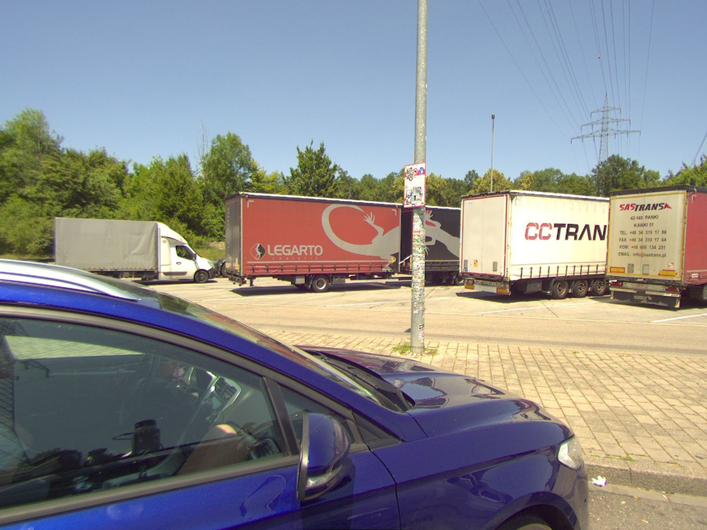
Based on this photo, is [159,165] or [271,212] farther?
[159,165]

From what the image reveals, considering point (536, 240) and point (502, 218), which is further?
point (536, 240)

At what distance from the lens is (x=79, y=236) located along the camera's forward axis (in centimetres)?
2083

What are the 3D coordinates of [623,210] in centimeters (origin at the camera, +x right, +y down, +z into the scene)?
(980, -191, 1565)

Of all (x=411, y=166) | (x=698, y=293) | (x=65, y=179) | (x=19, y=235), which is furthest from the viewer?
(x=65, y=179)

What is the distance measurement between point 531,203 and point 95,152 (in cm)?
4404

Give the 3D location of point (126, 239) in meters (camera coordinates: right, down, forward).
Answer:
(-11.23, -1.21, 21.76)

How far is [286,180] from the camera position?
1814 inches

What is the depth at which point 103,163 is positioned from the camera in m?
45.2

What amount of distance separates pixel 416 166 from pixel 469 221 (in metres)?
11.5

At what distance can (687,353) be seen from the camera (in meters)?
7.09

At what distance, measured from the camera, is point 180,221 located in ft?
109

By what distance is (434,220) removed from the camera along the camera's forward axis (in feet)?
72.9

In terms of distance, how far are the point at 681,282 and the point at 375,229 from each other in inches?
475

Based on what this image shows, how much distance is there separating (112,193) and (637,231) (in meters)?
43.6

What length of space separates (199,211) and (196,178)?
689 centimetres

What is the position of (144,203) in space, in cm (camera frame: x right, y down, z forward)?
(-1839, -517, 3869)

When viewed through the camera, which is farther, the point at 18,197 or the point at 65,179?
the point at 18,197

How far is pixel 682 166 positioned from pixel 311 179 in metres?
33.6

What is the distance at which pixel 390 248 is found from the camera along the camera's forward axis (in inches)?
825

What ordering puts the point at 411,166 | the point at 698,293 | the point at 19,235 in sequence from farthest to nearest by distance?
the point at 19,235 → the point at 698,293 → the point at 411,166

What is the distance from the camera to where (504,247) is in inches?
622

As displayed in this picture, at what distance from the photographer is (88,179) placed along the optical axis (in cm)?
4033
